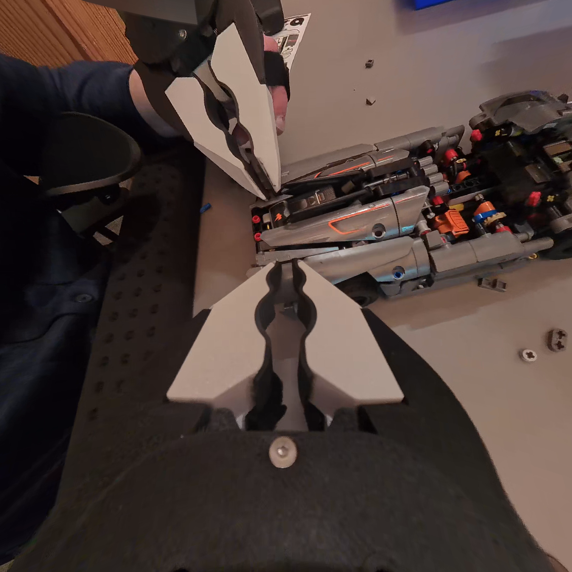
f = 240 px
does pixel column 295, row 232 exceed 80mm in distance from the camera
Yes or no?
yes

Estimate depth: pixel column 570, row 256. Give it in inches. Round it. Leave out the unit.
7

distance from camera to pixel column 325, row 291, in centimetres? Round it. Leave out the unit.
10

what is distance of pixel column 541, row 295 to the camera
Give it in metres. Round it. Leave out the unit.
0.17

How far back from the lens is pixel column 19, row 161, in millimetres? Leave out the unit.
276

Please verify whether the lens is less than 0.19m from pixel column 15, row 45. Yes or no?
no

